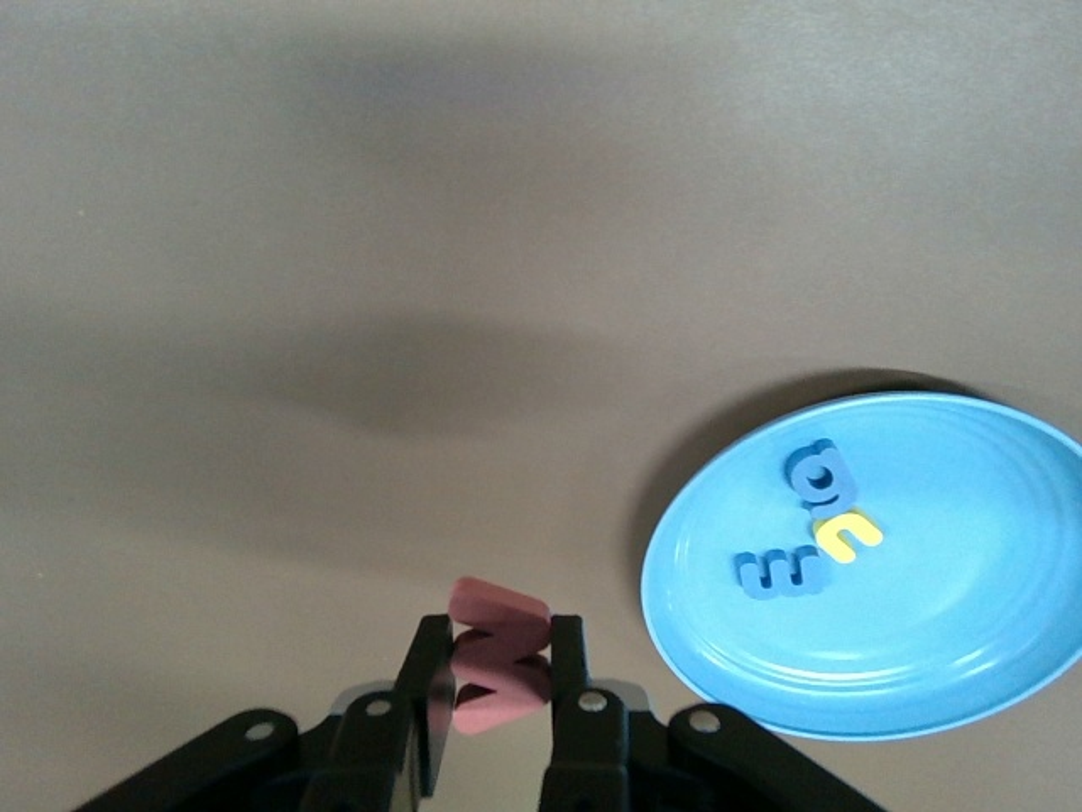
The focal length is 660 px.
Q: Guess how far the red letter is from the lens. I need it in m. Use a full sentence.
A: Measured from the camera, the red letter is 0.143 metres away.
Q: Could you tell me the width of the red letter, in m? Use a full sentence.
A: Measured across, the red letter comes to 0.020 metres.
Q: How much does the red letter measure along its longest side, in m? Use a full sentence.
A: Physically, the red letter is about 0.032 metres in length.
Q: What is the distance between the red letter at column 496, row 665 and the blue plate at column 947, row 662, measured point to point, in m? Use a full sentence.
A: Going straight from the red letter to the blue plate covers 0.279 metres.
